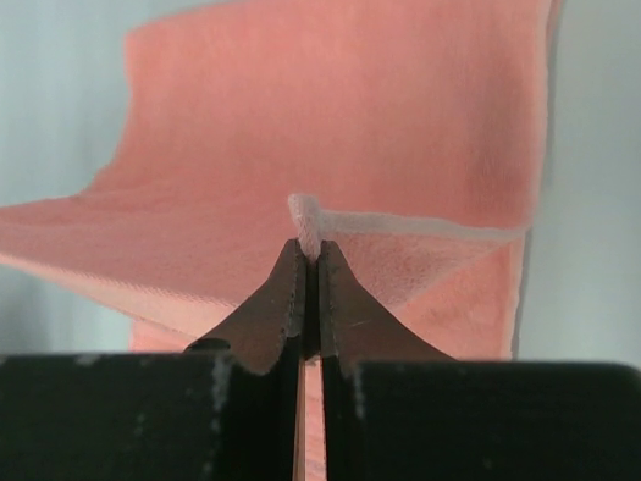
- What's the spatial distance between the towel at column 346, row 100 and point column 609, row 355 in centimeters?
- 21.2 centimetres
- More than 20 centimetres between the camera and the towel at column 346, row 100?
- yes
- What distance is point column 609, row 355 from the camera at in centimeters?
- 23.9 centimetres
